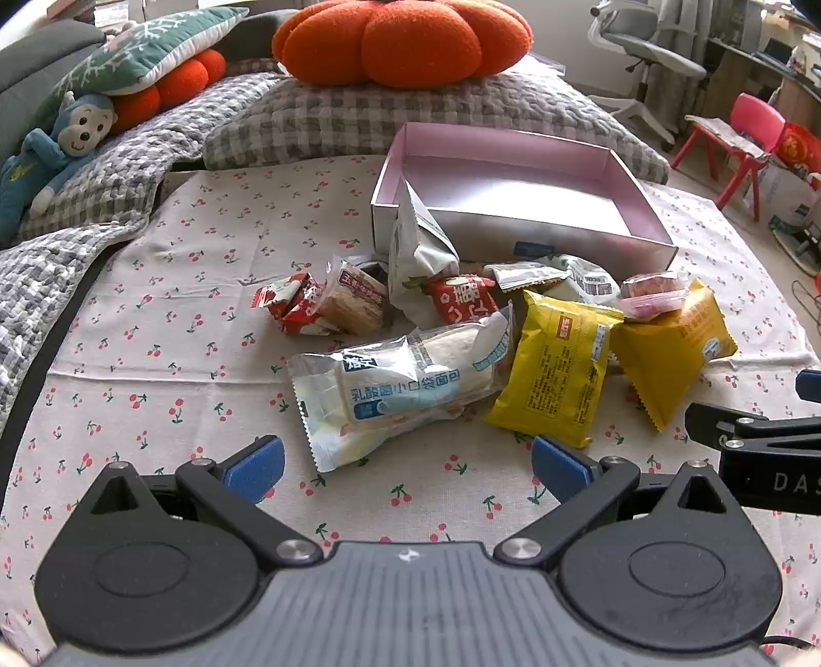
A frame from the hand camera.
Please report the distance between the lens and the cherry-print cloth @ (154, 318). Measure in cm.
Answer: 27.2 centimetres
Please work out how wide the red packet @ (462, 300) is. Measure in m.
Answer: 0.034 metres
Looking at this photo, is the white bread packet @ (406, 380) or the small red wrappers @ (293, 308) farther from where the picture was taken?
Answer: the small red wrappers
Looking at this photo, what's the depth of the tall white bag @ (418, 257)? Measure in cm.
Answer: 19.8 centimetres
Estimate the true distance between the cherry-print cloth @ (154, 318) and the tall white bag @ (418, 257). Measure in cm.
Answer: 23.4 centimetres
